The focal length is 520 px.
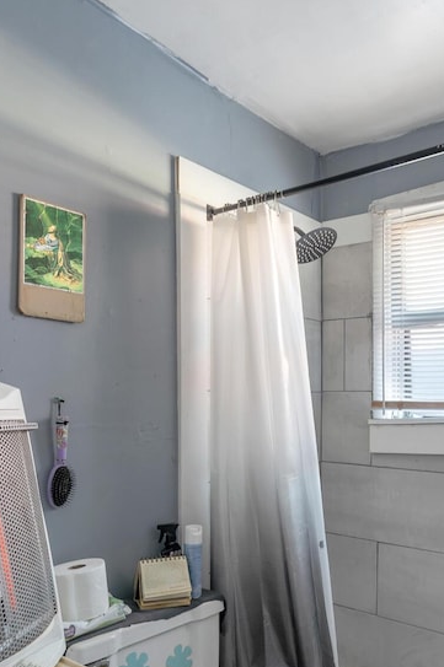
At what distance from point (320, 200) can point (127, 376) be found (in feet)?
4.56

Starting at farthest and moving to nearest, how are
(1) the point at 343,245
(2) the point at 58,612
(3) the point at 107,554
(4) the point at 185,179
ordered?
(1) the point at 343,245 → (4) the point at 185,179 → (3) the point at 107,554 → (2) the point at 58,612

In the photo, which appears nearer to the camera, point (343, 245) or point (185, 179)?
point (185, 179)

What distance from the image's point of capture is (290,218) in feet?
6.13

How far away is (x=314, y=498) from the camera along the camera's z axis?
1.65 metres

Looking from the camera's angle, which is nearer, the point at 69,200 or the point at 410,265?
the point at 69,200

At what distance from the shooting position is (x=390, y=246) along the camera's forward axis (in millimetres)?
2290

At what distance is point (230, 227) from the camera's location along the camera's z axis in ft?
6.39

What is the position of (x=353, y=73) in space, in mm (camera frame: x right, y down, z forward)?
(490, -930, 2024)

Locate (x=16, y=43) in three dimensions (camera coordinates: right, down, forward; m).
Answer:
(-0.52, -0.74, 1.57)

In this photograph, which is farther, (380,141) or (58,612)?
(380,141)

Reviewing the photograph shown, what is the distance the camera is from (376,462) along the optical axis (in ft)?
7.08

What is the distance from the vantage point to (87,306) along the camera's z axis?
1625mm

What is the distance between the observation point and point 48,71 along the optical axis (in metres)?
1.63

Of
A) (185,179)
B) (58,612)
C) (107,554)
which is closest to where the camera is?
(58,612)

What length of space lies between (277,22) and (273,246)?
68cm

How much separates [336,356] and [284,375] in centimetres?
74

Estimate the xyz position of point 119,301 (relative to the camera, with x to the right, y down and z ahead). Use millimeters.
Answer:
(-309, -86, 1708)

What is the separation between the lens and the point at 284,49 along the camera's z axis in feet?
6.37

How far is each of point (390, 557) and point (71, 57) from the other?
6.85 ft

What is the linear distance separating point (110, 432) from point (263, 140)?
4.65 feet

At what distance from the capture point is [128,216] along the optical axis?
1771 mm

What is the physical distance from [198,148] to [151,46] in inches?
13.0
